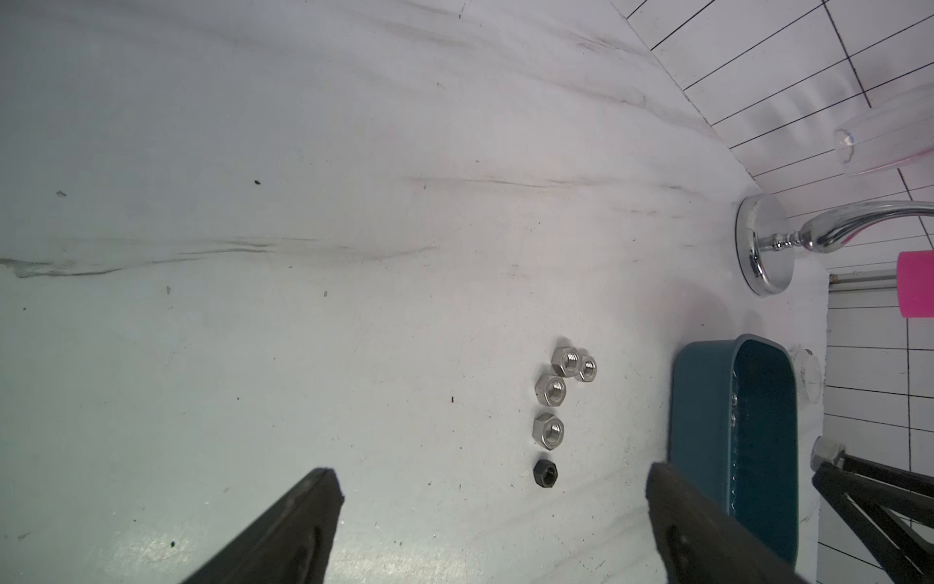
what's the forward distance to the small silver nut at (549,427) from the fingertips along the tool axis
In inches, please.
About 5.6in.
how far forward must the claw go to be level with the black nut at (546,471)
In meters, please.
About 0.120m.
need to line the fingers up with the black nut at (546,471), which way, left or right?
Right.
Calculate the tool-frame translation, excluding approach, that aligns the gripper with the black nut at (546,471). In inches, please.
Right by 2.3in, then down by 6.4in.
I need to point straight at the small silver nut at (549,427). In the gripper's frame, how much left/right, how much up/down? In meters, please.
Right by 0.063m, then down by 0.138m.
